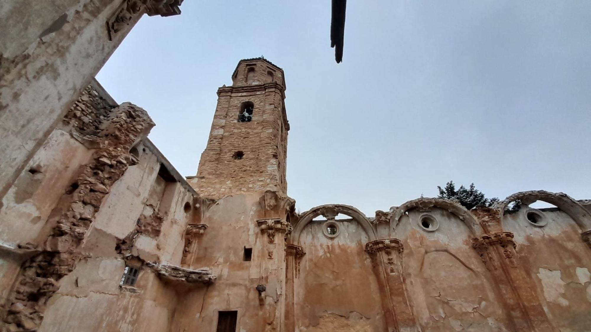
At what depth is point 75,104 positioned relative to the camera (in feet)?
18.1

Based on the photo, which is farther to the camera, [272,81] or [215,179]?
[272,81]

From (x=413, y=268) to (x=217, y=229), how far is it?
7.28m

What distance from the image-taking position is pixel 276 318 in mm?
7793

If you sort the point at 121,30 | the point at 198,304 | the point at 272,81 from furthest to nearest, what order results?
the point at 272,81 → the point at 198,304 → the point at 121,30

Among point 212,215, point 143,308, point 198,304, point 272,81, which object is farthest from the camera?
point 272,81

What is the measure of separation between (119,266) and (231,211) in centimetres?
417

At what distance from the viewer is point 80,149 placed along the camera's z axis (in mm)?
5582

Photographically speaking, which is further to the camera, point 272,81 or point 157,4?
point 272,81

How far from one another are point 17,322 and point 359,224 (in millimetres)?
9941

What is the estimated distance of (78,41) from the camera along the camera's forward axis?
8.42ft

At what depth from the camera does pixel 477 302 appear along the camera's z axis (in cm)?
945

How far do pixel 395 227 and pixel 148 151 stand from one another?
919cm

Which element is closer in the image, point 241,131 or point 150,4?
point 150,4

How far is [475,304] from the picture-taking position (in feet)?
30.9

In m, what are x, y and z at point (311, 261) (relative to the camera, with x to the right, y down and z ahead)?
(0.62, 3.69, 10.70)

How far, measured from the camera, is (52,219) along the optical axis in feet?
15.9

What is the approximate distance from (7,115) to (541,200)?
15.6m

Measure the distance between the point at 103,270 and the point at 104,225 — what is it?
3.15 ft

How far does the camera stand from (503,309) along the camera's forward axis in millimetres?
9219

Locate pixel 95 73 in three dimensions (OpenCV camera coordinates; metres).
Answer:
(-2.05, -0.95, 2.85)

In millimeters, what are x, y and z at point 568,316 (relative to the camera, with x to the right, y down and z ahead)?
(8849, 4877, 8977)

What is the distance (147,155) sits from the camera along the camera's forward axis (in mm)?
7871
